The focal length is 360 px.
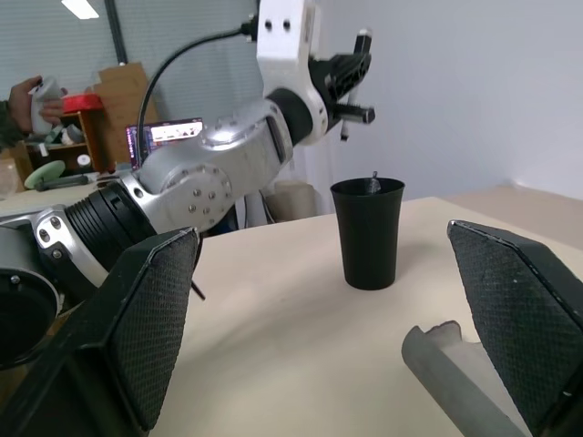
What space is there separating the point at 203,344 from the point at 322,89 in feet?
0.861

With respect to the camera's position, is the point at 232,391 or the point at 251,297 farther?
the point at 251,297

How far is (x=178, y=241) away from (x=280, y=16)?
0.770 ft

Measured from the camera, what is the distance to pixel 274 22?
0.877ft

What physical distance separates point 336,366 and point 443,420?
89 mm

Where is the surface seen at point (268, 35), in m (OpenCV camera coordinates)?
(-0.014, -0.139, 0.274)

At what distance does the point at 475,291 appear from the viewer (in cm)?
8.8

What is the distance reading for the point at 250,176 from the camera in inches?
10.79

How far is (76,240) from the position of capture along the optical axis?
22.3 cm

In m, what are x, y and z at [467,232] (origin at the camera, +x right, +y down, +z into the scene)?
(0.047, 0.004, 0.092)

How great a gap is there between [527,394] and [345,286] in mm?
360

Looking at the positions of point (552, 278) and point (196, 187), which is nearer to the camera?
point (552, 278)

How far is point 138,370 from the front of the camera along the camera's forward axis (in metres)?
0.064

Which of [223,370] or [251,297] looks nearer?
[223,370]

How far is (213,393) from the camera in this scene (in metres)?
0.286

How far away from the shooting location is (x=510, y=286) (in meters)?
0.074

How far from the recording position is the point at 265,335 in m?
0.352
